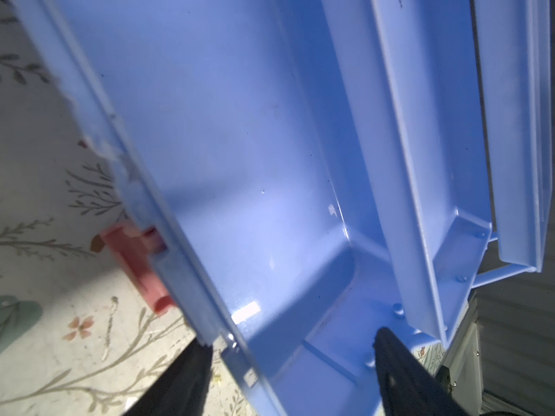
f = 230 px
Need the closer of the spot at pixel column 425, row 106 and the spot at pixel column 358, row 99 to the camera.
spot at pixel column 358, row 99

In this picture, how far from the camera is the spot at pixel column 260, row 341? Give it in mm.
172

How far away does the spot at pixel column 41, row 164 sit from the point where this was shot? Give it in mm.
109

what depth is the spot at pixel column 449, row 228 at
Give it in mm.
195

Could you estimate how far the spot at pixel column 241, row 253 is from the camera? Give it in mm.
160

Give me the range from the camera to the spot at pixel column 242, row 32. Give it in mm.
154

